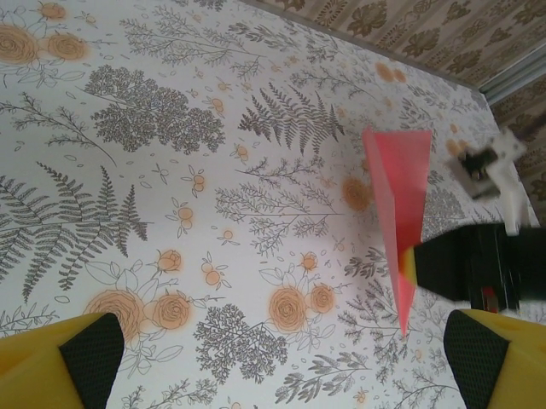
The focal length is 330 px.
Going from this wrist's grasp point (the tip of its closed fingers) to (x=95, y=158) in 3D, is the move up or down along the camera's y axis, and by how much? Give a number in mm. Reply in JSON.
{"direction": "up", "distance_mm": 73}

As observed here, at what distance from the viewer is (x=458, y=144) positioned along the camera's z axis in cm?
59.5

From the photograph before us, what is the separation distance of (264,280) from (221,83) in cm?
22.1

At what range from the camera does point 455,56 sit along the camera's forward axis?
0.67m

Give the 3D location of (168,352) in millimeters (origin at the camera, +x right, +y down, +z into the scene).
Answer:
(-81, 111, 248)

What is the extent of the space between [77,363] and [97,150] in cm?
24.0

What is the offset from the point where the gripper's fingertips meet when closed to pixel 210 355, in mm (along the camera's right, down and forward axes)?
(-54, 85, 168)

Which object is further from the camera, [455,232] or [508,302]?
[455,232]

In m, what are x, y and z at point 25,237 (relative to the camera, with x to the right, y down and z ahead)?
(-0.175, 0.023, 0.230)

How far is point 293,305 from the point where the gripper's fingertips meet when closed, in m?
0.23

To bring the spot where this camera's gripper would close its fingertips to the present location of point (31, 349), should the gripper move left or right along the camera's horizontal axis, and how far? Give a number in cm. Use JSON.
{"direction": "left", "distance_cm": 5.3}

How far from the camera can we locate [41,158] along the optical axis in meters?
0.25

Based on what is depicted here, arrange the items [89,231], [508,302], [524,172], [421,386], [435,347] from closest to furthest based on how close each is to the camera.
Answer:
[508,302]
[89,231]
[421,386]
[435,347]
[524,172]

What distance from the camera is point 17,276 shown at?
22.0 cm

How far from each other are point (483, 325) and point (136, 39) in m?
0.38

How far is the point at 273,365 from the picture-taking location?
11.20 inches

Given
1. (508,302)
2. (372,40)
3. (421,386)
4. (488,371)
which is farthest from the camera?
(372,40)

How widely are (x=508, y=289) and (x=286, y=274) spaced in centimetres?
17.9

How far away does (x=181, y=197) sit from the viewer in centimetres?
29.8

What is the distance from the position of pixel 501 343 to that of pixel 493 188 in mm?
228

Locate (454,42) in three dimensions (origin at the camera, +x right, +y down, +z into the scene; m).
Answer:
(0.343, -0.314, 0.632)

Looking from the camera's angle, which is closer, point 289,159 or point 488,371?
point 488,371

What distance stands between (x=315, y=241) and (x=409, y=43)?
47.9cm

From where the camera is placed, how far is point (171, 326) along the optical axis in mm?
256

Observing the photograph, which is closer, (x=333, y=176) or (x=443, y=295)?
(x=443, y=295)

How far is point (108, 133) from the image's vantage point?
286mm

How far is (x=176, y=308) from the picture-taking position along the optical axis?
26.2 cm
